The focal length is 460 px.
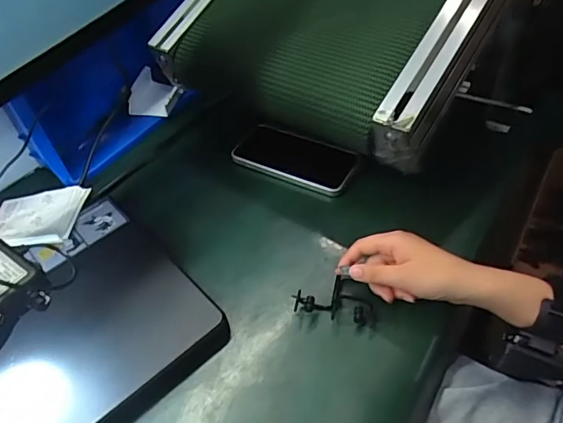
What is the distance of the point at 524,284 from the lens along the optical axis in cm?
41.1

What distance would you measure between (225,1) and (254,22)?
88mm

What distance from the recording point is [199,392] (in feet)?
1.372

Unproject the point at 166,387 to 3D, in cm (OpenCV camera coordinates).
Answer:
(-10.7, 16.3, 42.6)

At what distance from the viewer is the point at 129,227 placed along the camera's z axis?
0.542 m

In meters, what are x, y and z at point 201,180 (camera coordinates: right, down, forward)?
(-0.108, -0.042, 0.618)

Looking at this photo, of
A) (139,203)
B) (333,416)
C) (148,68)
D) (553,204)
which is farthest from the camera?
(553,204)

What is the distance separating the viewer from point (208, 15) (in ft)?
2.114

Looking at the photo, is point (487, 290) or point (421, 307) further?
point (421, 307)

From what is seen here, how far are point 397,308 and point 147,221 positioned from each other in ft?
1.014

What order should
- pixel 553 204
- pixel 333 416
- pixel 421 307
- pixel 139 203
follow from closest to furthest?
pixel 333 416, pixel 421 307, pixel 139 203, pixel 553 204

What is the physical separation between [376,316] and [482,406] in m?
0.130

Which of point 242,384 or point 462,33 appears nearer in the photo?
point 242,384

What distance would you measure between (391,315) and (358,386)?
0.255ft

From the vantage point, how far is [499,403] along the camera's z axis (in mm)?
444

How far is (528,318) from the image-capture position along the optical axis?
0.411 metres

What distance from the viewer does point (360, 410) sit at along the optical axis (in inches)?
16.10

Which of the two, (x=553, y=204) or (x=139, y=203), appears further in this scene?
(x=553, y=204)

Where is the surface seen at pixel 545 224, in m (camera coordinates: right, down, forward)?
(0.609, 0.030, 1.060)

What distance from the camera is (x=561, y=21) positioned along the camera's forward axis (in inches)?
47.68

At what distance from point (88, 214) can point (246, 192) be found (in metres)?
0.199

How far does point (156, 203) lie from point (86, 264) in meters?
0.122

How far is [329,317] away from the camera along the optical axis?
465 mm
